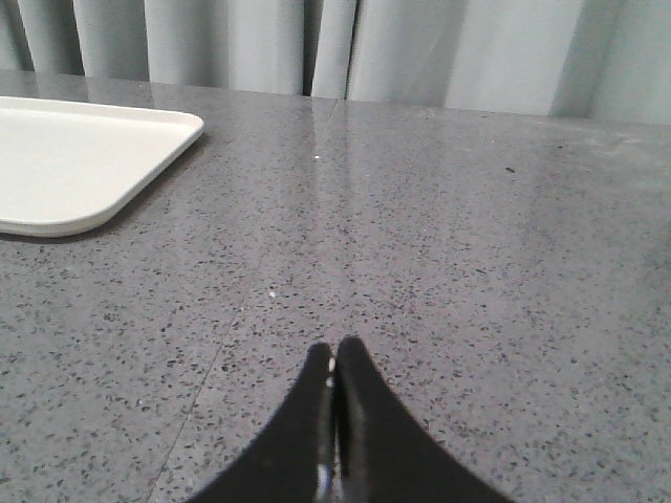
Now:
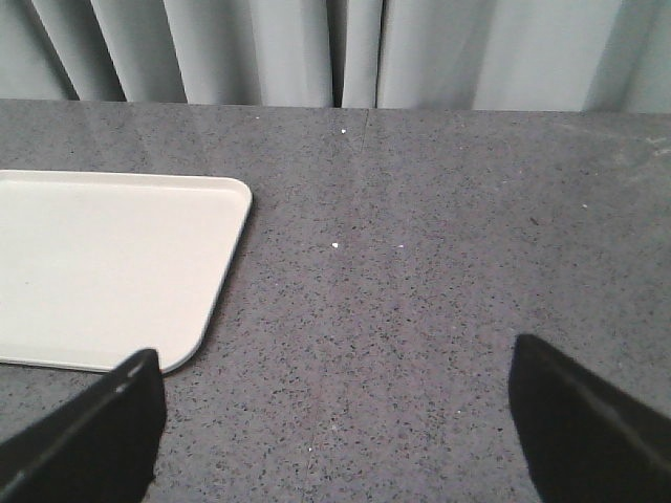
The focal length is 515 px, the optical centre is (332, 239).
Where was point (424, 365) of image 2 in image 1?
[389, 253]
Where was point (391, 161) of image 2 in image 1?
[359, 127]
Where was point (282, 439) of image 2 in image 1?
[201, 299]
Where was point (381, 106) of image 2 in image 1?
[350, 97]
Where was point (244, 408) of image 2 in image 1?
[157, 272]
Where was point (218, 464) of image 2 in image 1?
[107, 316]
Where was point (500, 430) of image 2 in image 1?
[484, 306]
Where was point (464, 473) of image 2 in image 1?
[440, 339]
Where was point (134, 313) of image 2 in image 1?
[37, 195]
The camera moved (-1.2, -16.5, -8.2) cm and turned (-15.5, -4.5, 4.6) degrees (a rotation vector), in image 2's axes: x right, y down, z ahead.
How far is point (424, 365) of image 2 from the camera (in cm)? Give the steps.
Match in image 1: (389, 253)
Lens distortion: small
With the camera's turn undone = (389, 253) rotated by (15.5, 4.5, -4.6) degrees = (428, 104)
Parallax in y = 104 - 365 = -261 px
Pixels from centre = 104 - 239 = -135 px
Depth = (focal length * move down - pixels from centre * move ahead) / parallax = (515 * (-16.5) - (-135) * (-8.2)) / (-261) = (-8497.5 - 1107) / (-261) = -9604.5 / (-261) = 36.8 cm
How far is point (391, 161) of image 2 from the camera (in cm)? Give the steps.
Match in image 1: (359, 127)
Lens distortion: small
With the camera's turn undone = (359, 127) rotated by (15.5, 4.5, -4.6) degrees = (389, -37)
Parallax in y = -37 - 161 = -198 px
Pixels from centre = -37 - 239 = -276 px
Depth = (focal length * move down - pixels from centre * move ahead) / parallax = (515 * (-16.5) - (-276) * (-8.2)) / (-198) = (-8497.5 - 2263.2) / (-198) = -10760.7 / (-198) = 54.3 cm
